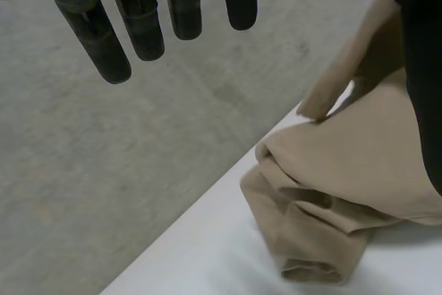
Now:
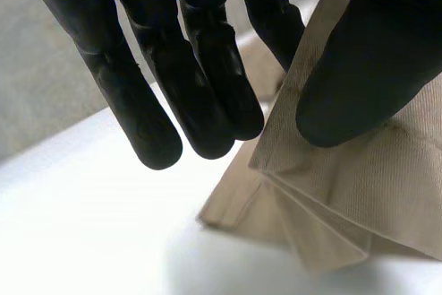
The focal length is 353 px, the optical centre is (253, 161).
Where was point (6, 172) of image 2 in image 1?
out of view
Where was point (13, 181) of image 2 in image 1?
out of view
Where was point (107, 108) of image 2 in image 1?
[123, 273]
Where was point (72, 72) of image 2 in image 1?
[75, 244]
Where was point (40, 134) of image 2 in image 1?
out of view
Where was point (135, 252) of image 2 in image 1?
out of view
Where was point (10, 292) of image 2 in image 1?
out of view
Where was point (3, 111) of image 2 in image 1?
out of view
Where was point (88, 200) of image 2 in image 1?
out of view
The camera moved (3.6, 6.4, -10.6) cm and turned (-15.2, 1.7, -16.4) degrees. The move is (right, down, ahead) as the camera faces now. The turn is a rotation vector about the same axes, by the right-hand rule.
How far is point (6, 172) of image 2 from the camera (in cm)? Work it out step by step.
Match in image 1: out of view, so can't triangulate
Depth by eye: about 60.0 cm
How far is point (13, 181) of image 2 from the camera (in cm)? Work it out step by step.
Match in image 1: out of view, so can't triangulate
Depth by eye: about 54.8 cm
